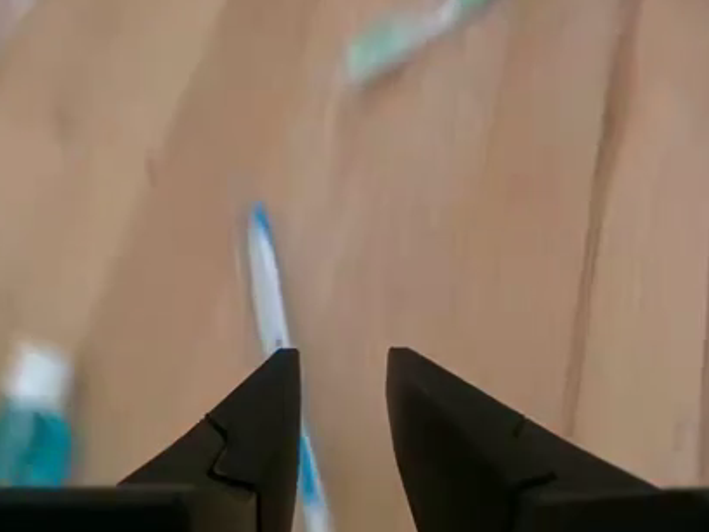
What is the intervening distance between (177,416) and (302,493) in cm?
5.3

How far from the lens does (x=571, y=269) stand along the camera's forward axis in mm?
230

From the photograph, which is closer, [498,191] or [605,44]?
[498,191]

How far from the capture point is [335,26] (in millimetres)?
261

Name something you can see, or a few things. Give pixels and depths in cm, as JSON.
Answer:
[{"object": "blue toothbrush", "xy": [269, 305], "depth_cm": 21.4}]

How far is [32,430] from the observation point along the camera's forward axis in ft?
0.601

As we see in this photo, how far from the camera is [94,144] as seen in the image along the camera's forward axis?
0.766ft

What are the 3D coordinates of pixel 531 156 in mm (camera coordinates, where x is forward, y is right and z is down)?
(245, 73, -46)

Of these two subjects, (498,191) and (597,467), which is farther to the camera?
(498,191)

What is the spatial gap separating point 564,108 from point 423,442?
20.9 centimetres

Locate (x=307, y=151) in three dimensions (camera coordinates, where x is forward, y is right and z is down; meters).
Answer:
(0.239, -0.020, -0.049)

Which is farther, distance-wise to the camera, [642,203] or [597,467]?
[642,203]

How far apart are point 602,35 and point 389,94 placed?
0.336 ft

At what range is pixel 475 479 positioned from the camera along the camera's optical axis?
0.068 m

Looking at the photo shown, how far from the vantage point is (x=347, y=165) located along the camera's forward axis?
0.239 metres

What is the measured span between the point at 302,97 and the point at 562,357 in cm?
15.0

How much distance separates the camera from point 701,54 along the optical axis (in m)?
0.268

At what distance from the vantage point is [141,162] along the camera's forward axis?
0.233 metres
